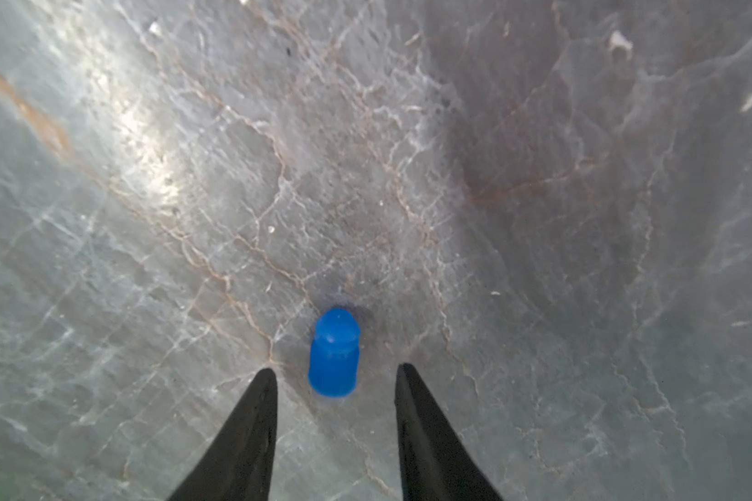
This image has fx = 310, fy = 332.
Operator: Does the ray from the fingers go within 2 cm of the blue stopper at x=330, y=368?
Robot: Yes.
